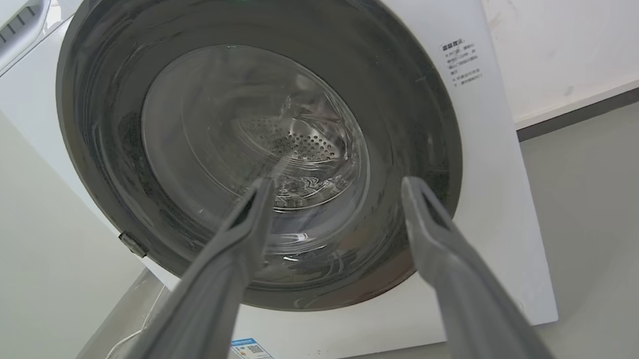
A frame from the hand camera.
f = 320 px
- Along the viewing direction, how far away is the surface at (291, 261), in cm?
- The surface at (291, 261) sits about 49.9 cm away.
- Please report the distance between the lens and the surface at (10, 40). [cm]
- 41.1 cm or so.
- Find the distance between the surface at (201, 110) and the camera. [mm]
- About 446 mm from the camera.
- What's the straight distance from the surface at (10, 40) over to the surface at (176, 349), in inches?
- Looks like 21.7 in.
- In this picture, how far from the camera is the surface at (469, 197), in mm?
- Maybe 403 mm.
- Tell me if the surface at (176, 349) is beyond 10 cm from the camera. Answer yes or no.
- no
